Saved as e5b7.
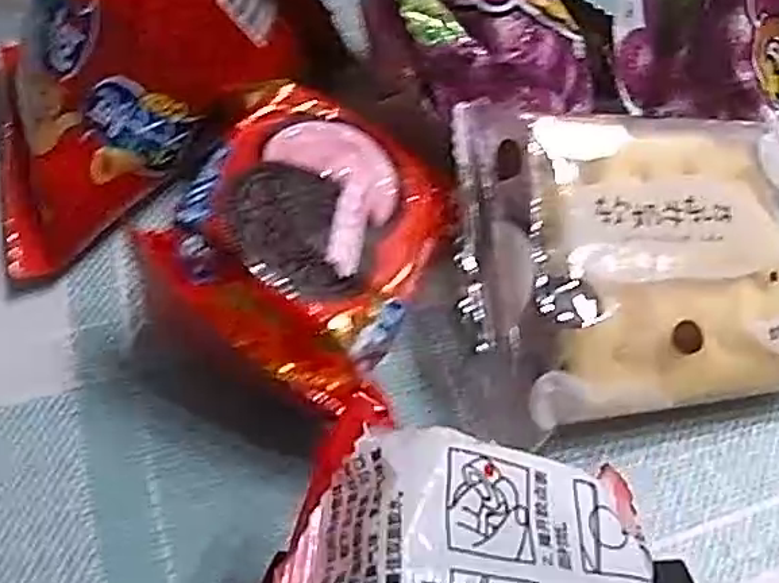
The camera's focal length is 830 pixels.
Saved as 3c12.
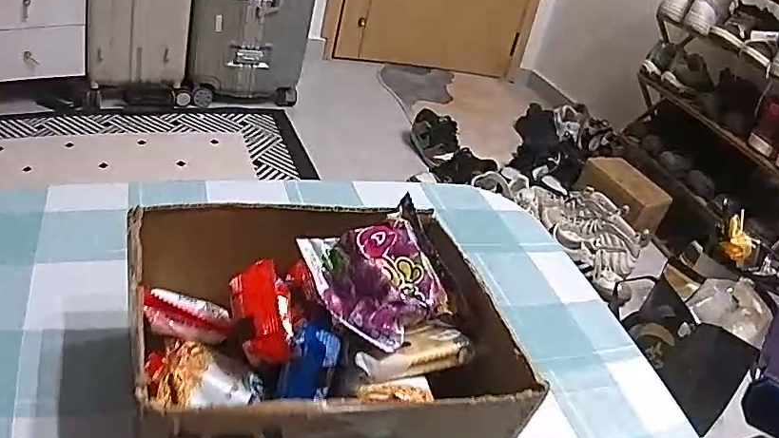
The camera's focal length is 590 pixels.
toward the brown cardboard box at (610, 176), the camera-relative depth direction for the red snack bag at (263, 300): farther
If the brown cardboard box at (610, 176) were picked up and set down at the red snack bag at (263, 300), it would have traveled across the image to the left.
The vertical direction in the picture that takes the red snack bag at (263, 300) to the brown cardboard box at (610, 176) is up.
